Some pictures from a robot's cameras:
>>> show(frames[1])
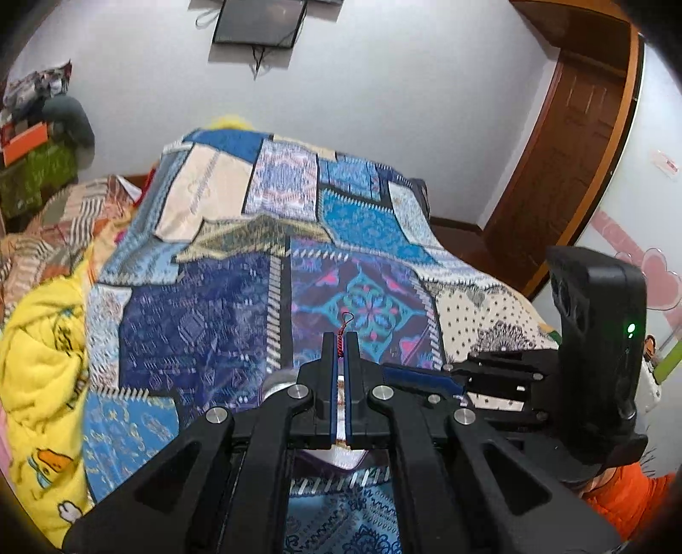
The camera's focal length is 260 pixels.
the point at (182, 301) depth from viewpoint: 24.7 cm
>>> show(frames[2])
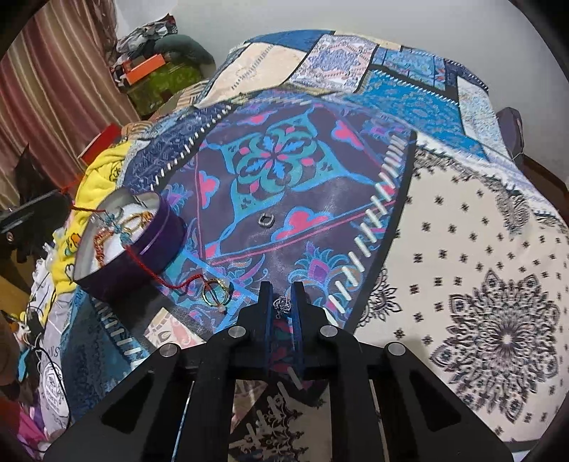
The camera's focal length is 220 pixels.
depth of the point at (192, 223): 16.4 cm
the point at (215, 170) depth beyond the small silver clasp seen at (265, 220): 3.2 cm
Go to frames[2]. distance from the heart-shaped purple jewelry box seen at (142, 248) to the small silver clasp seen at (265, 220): 8.7 cm
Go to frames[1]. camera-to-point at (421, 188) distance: 157.2 cm
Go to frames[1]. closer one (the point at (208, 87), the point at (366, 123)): The point at (208, 87)
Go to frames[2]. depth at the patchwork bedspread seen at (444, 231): 11.8 cm
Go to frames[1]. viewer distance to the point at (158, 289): 26.3 cm
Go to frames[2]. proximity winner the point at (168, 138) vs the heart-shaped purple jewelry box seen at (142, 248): The heart-shaped purple jewelry box seen at (142, 248)
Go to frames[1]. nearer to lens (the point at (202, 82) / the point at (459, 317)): The point at (459, 317)
